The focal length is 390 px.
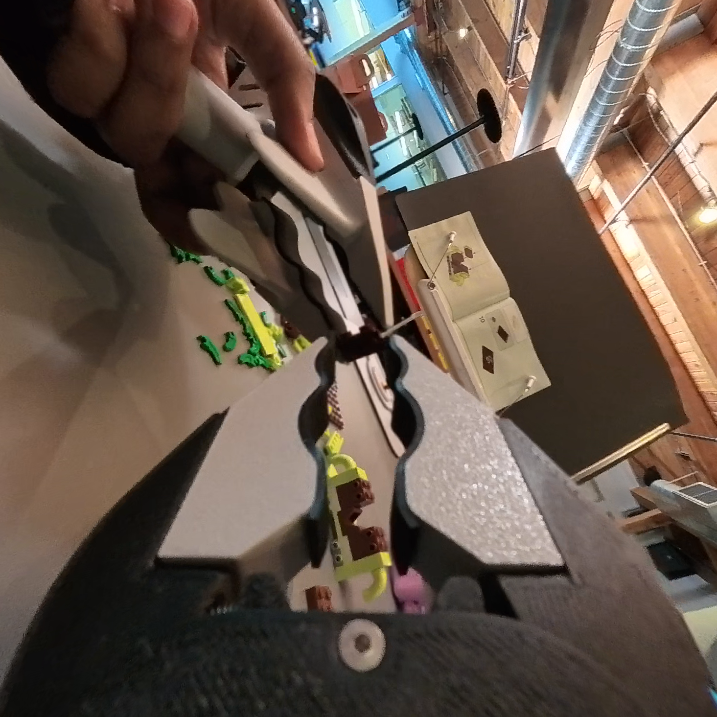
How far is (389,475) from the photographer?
0.480 meters

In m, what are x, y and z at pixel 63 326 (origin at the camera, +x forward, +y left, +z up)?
(0.139, 0.103, 0.011)

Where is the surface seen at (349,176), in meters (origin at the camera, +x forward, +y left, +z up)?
(0.161, 0.004, 0.073)

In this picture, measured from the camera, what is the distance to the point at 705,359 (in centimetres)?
383.3

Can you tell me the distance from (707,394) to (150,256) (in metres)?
5.533

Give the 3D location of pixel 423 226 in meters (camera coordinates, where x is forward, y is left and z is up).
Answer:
(0.551, -0.090, 0.182)

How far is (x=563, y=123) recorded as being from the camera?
375.3cm

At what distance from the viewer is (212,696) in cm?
4.4

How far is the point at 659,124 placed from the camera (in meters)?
3.494

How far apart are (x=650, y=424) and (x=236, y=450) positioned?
66.4 cm

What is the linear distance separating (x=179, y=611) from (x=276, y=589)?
14 mm

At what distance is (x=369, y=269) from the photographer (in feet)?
0.499

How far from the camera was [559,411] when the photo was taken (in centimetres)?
54.4

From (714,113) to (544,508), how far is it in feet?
13.711

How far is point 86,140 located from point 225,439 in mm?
149

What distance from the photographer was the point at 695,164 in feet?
9.627

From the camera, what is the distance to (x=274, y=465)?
0.080 meters
